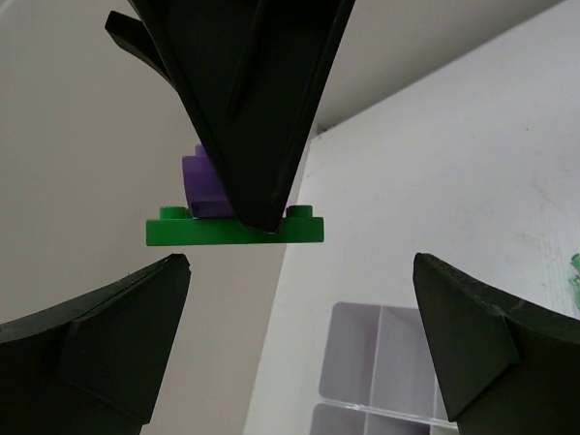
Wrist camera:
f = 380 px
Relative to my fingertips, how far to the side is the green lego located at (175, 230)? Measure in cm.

Left: 4.3cm.

